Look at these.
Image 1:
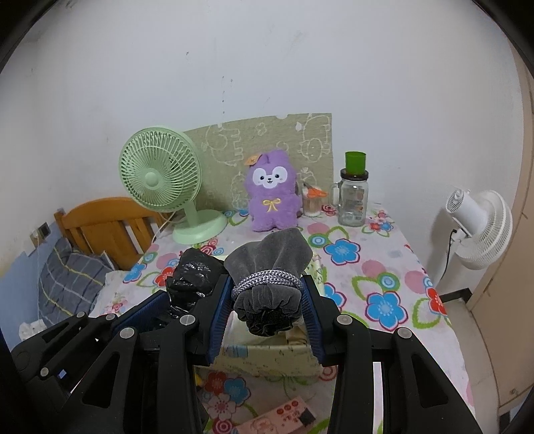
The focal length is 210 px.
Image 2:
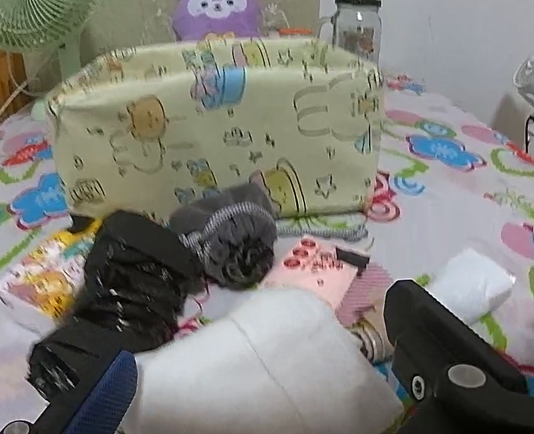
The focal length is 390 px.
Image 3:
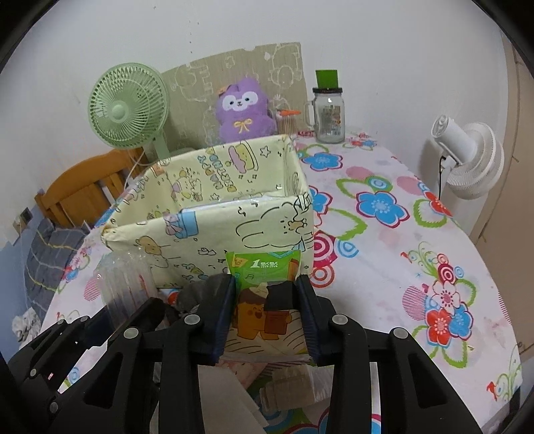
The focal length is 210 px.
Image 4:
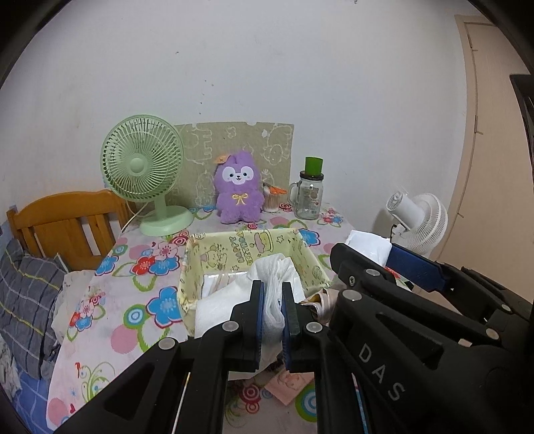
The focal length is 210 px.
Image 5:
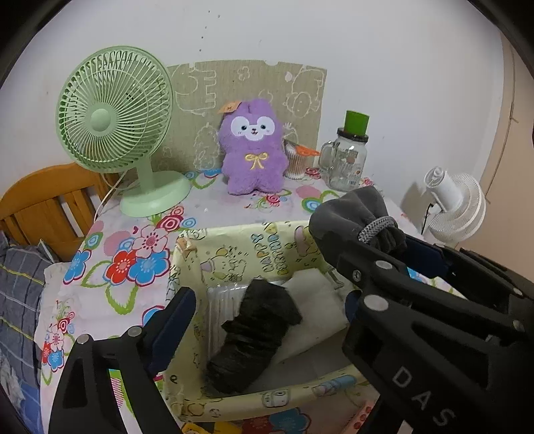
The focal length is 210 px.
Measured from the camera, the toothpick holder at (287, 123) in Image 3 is 48 centimetres away.
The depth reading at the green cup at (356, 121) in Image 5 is 35 centimetres.
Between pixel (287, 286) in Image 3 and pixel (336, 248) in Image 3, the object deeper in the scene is pixel (336, 248) in Image 3.
